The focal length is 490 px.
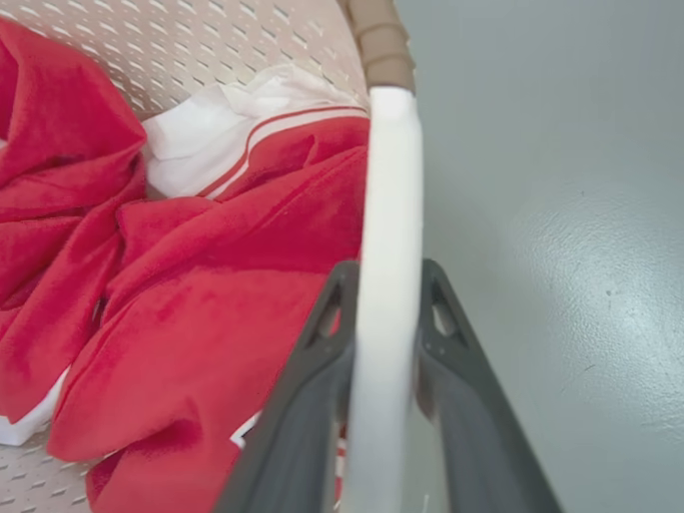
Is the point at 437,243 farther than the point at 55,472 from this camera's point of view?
Yes

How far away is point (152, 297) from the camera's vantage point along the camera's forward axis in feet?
0.648

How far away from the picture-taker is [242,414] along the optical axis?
0.565 ft

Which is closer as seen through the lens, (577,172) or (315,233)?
(315,233)

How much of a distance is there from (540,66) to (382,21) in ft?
0.887

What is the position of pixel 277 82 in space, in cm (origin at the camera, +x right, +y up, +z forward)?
(-2.6, 7.1, 19.9)

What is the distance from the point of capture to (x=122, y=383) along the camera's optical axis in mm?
195

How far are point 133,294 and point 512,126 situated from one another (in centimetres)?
25.7

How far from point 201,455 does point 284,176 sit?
10.5 centimetres

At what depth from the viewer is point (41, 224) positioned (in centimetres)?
21.3

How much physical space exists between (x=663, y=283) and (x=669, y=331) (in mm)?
30

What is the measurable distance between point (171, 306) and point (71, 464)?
0.101 meters

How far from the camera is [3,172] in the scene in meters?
0.206

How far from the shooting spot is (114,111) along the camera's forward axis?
22.0 centimetres

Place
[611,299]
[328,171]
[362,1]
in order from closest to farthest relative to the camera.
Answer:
[362,1], [328,171], [611,299]

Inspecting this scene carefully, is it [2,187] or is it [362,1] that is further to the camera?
[2,187]

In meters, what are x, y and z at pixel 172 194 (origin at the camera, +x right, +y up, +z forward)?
(-0.081, 0.030, 0.239)

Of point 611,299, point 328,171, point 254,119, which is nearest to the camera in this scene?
point 328,171

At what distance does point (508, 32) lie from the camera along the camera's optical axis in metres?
0.327

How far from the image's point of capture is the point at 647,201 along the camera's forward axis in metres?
0.302

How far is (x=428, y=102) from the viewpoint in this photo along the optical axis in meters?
0.337

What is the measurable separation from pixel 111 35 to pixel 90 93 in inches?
1.05

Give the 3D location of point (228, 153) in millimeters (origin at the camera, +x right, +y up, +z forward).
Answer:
(-52, 47, 226)
